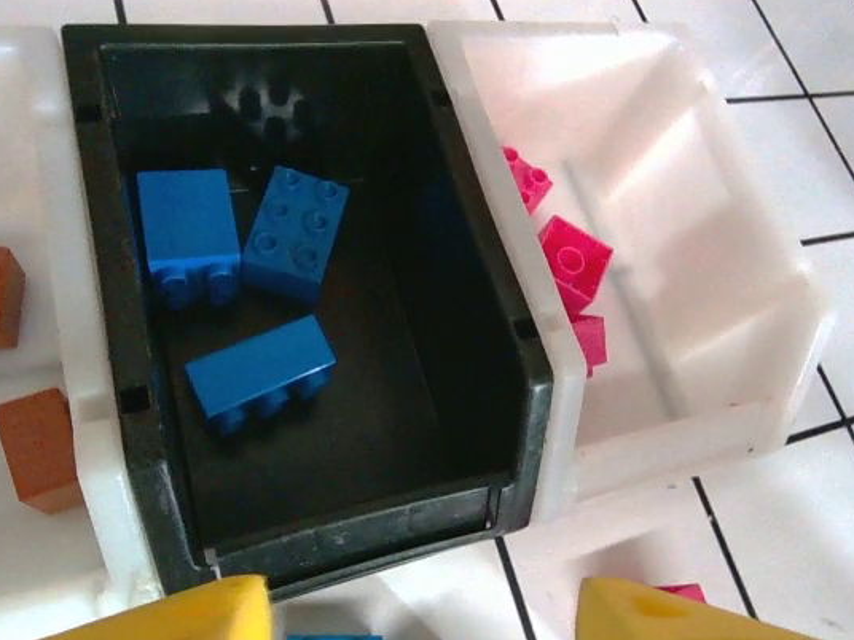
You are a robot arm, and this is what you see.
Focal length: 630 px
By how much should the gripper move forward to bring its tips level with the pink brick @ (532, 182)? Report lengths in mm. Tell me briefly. 224 mm from the fingertips.
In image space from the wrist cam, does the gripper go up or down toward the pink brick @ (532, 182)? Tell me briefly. That's a move up.
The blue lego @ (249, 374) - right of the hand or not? nope
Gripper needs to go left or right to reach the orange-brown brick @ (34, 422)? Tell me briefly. The orange-brown brick @ (34, 422)? left.
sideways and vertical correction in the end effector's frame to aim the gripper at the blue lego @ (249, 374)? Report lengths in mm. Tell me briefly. Go 56 mm left and 21 mm down.
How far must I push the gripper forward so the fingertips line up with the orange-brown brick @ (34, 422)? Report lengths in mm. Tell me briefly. 95 mm forward.
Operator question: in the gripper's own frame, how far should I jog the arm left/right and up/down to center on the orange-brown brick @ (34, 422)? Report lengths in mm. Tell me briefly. The gripper should go 117 mm left and 25 mm down.
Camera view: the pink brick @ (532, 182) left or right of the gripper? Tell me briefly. Looks like right.
